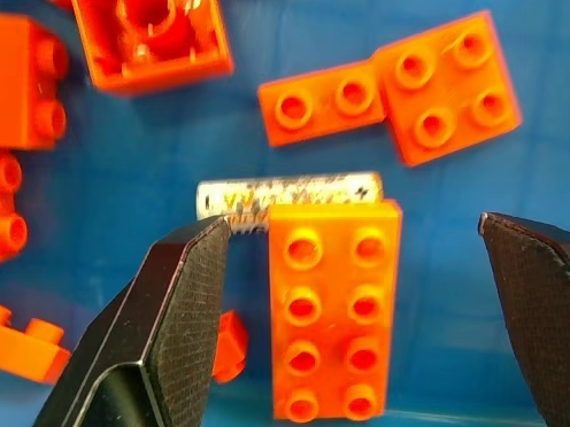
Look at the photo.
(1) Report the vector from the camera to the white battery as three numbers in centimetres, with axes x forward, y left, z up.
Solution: (11.6, 1.2, 0.0)
